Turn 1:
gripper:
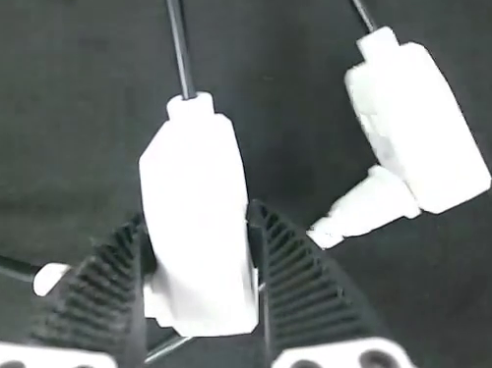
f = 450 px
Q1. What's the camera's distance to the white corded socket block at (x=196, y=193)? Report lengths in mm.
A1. 111 mm

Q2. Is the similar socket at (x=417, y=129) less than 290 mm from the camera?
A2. Yep

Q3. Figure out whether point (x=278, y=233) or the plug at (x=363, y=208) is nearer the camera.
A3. Point (x=278, y=233)

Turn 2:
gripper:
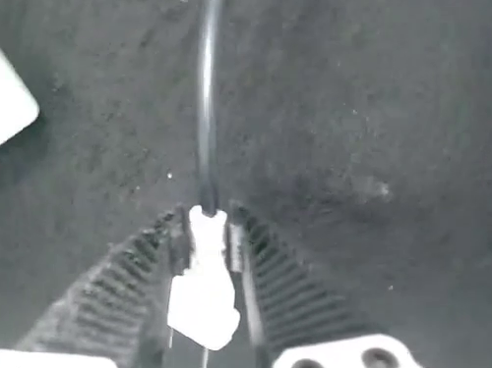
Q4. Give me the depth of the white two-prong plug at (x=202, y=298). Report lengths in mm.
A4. 128 mm

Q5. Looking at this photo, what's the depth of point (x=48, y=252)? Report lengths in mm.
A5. 157 mm

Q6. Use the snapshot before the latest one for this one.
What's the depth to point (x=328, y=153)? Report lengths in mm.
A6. 157 mm

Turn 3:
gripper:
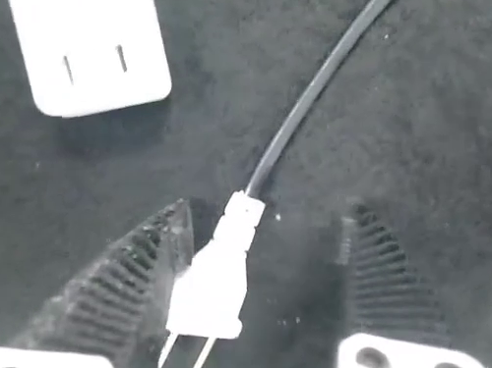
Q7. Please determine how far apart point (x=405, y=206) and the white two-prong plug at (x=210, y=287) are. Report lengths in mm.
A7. 62 mm

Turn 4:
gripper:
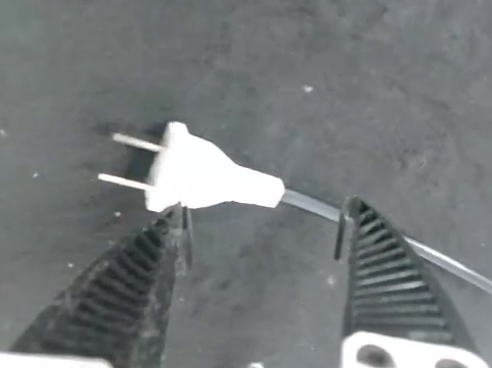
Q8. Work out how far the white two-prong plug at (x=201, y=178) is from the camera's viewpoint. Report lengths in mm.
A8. 133 mm

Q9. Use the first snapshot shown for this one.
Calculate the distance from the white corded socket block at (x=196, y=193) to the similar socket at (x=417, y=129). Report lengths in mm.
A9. 63 mm

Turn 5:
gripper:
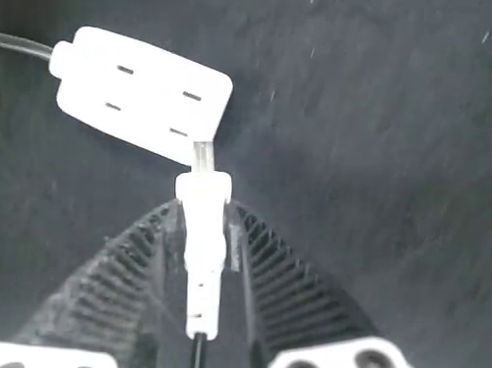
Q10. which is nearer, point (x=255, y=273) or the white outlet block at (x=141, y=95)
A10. Point (x=255, y=273)

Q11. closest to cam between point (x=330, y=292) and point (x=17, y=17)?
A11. Point (x=330, y=292)

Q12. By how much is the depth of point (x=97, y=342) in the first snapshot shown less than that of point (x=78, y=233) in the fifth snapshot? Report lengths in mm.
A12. 83 mm

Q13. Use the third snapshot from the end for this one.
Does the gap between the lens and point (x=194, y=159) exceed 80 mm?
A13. Yep

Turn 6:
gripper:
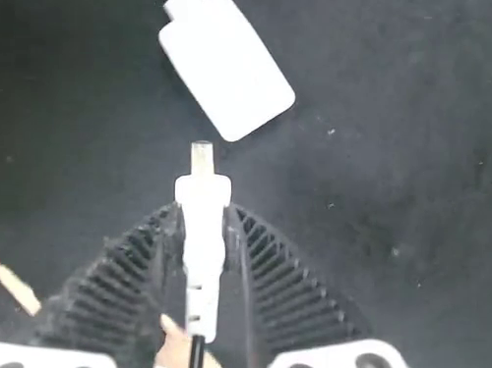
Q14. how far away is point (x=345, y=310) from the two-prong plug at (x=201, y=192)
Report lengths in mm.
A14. 53 mm

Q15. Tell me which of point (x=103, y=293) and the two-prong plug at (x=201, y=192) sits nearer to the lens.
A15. Point (x=103, y=293)

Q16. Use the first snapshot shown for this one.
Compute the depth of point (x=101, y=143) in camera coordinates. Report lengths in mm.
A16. 148 mm

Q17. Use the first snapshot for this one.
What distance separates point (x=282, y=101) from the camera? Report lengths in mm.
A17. 152 mm

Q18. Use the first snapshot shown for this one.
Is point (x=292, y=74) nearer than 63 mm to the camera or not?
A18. Nope

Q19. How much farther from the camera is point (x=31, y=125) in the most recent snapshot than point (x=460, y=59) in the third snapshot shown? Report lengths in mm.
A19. 54 mm

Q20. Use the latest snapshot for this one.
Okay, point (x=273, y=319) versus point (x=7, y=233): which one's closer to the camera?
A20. Point (x=273, y=319)

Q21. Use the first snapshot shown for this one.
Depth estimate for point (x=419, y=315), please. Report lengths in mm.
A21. 174 mm

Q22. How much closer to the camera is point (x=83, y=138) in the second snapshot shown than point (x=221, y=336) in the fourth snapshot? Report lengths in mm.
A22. 40 mm

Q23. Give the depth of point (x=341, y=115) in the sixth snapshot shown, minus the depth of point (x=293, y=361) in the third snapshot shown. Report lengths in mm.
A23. 45 mm

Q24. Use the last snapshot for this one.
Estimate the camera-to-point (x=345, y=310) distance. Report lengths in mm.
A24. 91 mm

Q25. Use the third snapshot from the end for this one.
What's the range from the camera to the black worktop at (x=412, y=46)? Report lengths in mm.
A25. 136 mm

